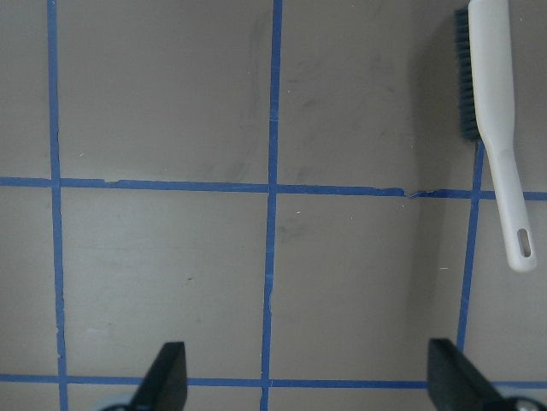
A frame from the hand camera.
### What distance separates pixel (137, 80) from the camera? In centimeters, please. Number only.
43.4

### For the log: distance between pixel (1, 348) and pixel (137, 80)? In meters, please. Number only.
0.359

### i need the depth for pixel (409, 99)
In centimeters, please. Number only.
44.5

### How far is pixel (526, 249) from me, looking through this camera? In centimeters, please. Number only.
38.5

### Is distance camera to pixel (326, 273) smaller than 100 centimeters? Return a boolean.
True

